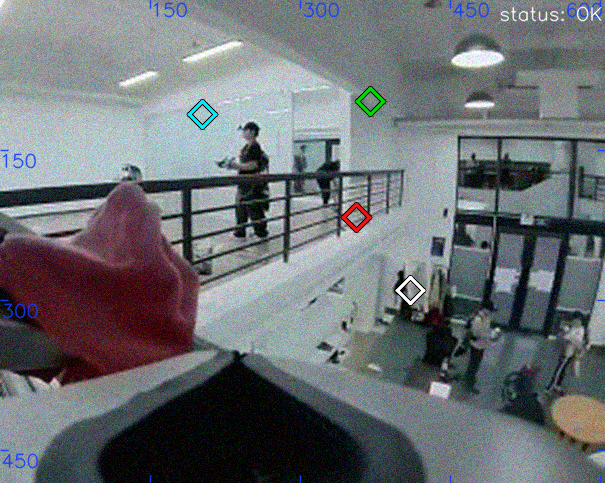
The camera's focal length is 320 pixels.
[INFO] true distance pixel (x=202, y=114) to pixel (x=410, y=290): 20 feet
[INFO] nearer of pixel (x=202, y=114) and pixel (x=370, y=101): pixel (x=370, y=101)
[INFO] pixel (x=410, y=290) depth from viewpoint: 24 feet
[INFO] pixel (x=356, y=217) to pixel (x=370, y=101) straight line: 6 feet
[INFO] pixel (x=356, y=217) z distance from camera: 17 feet
